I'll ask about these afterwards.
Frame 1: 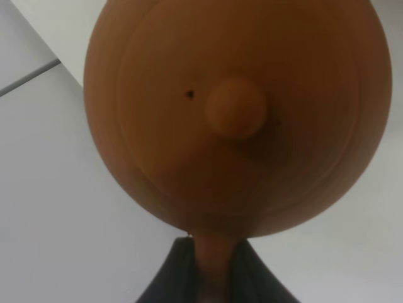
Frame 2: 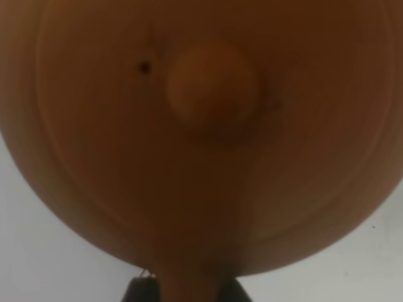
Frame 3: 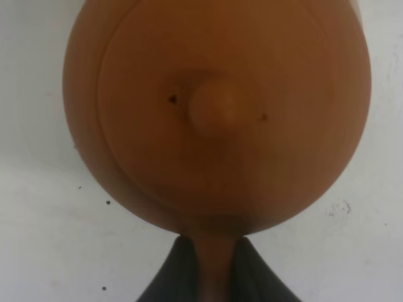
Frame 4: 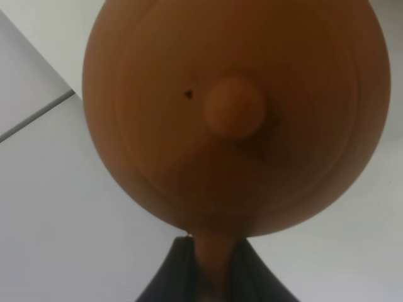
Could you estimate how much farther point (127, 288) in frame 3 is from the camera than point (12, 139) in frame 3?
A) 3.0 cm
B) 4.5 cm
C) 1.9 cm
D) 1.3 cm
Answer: B
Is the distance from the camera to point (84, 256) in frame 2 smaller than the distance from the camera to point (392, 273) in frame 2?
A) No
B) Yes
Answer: A
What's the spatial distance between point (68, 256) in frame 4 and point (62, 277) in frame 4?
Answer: 1.6 cm
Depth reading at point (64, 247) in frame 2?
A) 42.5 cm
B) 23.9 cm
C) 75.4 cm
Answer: A
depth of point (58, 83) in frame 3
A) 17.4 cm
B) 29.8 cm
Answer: A
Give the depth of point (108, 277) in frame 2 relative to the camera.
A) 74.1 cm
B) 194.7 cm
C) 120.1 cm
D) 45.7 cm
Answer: D
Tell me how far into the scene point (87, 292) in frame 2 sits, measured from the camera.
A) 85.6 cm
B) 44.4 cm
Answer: B
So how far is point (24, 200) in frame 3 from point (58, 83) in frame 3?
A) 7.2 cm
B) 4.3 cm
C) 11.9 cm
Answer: A
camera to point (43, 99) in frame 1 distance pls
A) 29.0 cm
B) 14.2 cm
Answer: A
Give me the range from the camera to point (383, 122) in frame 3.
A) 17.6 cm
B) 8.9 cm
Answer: A
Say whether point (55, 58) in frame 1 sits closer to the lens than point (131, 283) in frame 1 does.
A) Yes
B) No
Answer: A
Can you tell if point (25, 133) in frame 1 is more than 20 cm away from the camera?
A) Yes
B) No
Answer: A
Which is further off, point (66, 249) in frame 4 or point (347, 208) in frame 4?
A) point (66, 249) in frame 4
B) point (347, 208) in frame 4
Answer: A
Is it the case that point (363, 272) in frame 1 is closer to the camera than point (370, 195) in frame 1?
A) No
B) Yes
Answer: A
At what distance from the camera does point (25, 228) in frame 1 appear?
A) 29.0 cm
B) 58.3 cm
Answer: A
